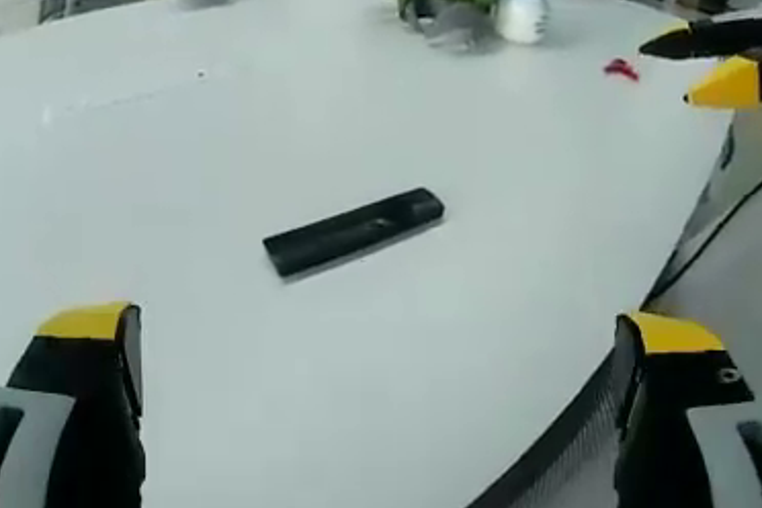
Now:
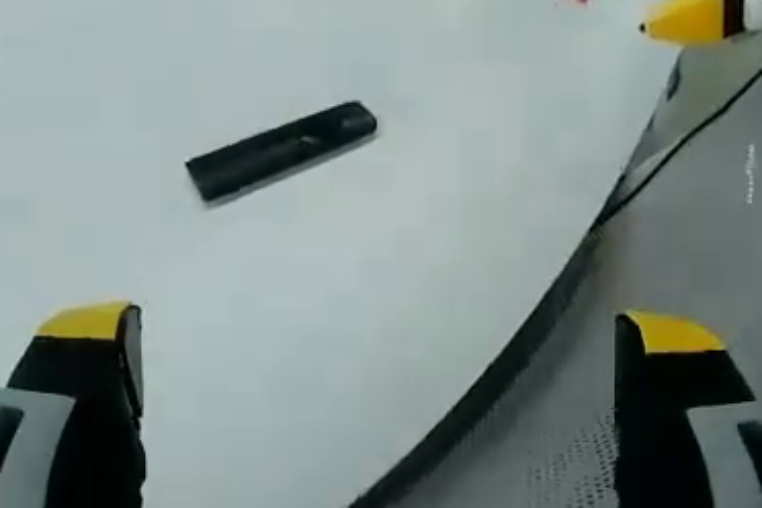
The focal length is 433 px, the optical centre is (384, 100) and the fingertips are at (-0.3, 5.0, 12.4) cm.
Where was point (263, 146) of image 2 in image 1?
[337, 227]
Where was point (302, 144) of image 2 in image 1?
[374, 226]
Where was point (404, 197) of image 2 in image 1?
[470, 278]
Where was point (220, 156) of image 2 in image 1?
[296, 235]
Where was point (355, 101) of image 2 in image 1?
[423, 188]
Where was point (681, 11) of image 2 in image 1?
[720, 79]
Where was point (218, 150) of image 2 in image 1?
[294, 230]
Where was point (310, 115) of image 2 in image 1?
[381, 200]
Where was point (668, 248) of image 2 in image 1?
[720, 316]
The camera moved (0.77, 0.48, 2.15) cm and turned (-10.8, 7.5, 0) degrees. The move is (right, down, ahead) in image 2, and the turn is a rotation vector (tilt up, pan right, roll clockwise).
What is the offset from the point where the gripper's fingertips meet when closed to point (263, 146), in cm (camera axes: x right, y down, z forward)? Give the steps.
In image 1: (337, 227)
Lens distortion: too large to triangulate
Depth: about 30.8 cm
Right of the camera: about -8.8 cm
Down from the camera: about 3.3 cm
From the fingertips = (right, down, depth) - fingertips = (-8.8, 3.3, 30.8) - (-0.3, 5.0, 12.4) = (-8.5, -1.7, 18.4) cm
Is that point where the fingertips would close? no
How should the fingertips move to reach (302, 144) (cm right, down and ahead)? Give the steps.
In image 1: (374, 226)
Lens distortion: too large to triangulate
Depth: about 31.6 cm
Right of the camera = (x - centre x) * depth / focal length = (302 - 384) * 31.6 / 433 = -6.0 cm
Down from the camera = (y - centre y) * depth / focal length = (144 - 100) * 31.6 / 433 = 3.2 cm
From the fingertips = (right, down, depth) - fingertips = (-6.0, 3.2, 31.6) - (-0.3, 5.0, 12.4) = (-5.7, -1.8, 19.2) cm
Is that point where the fingertips would close? no
